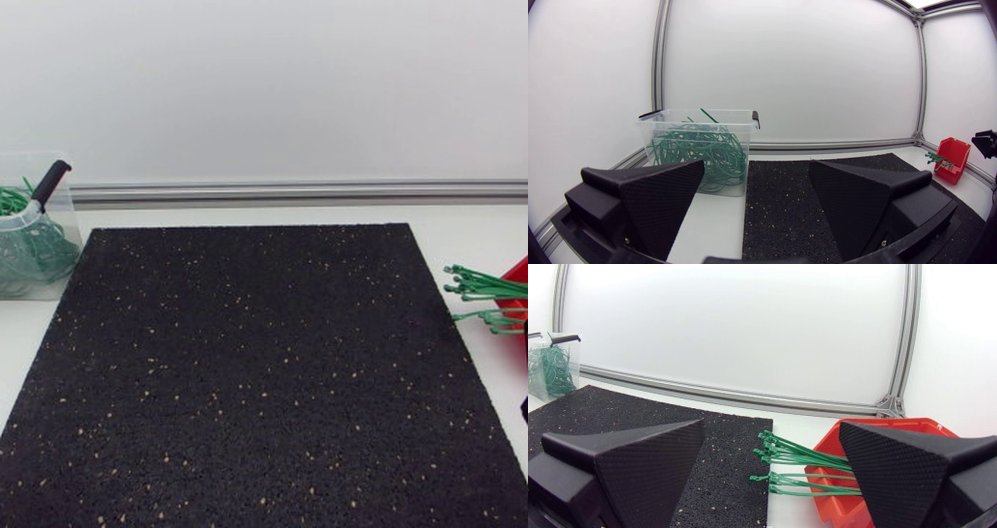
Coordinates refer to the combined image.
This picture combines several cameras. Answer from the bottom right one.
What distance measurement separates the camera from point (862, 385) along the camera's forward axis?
61.8 centimetres

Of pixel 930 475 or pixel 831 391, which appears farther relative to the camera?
pixel 831 391

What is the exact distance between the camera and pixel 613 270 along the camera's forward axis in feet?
1.819

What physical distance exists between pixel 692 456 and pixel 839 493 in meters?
0.197

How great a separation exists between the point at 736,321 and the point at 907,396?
54.6 cm

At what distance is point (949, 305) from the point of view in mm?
343

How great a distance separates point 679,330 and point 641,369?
201 mm

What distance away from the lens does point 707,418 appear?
49.8cm

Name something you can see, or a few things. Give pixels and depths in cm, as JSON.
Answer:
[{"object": "red box", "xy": [841, 513], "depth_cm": 19.7}]

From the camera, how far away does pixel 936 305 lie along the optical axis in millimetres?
392

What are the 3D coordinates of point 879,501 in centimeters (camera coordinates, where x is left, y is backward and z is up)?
(-4.1, -6.5, -4.0)

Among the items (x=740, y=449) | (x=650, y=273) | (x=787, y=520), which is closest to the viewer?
(x=787, y=520)

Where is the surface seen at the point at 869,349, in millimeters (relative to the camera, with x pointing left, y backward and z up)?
(-317, -581, 131)

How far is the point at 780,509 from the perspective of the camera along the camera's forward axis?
28.3cm

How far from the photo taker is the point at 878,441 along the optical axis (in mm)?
67

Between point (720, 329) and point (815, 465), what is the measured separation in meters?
0.469

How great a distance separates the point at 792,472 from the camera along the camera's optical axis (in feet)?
1.186

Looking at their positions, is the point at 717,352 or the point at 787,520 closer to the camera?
the point at 787,520
